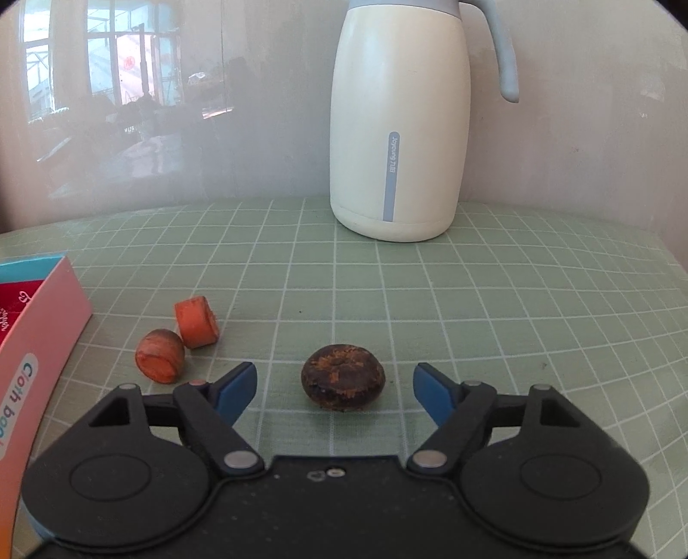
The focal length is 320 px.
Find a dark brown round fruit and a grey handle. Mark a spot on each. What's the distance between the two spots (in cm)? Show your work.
Dark brown round fruit: at (343, 382), depth: about 14.2 cm
Grey handle: at (507, 64), depth: about 19.2 cm
Difference across the image: about 27.5 cm
Depth difference = 19.2 - 14.2 = 5.0 cm
Total distance = sqrt(difference across the image^2 + depth difference^2) = sqrt(27.5^2 + 5.0^2) = 28.0 cm
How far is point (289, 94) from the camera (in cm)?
31.5
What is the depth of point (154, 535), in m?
0.032
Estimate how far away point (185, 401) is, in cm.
7.7
